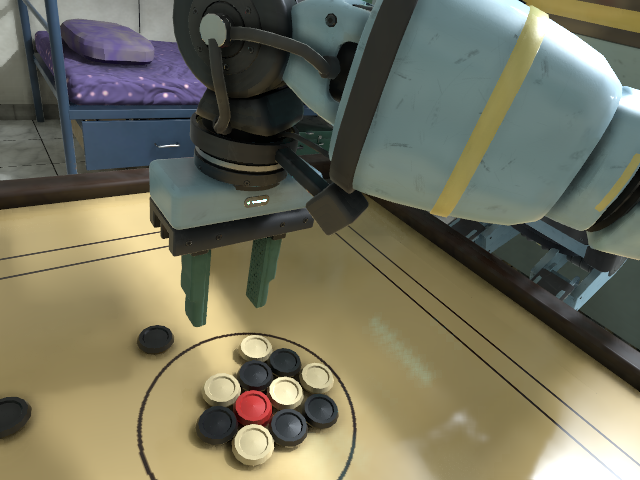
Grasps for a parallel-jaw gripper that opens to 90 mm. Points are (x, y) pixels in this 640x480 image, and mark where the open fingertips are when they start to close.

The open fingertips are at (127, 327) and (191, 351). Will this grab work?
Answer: Yes

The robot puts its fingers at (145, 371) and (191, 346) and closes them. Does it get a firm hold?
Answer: No

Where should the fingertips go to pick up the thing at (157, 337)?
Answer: [[123, 345], [186, 339]]

